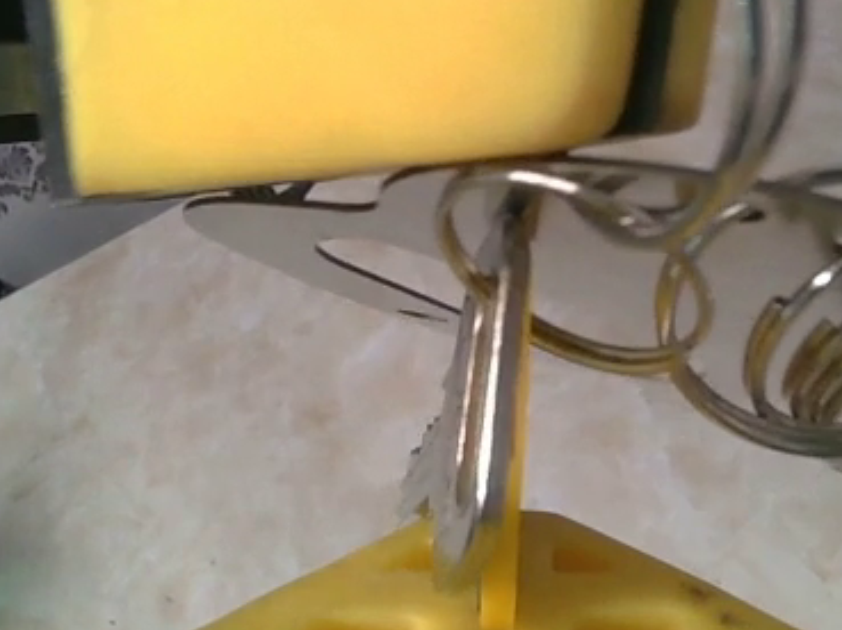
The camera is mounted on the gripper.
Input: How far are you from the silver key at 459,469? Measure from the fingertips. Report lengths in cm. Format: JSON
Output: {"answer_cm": 2.8}
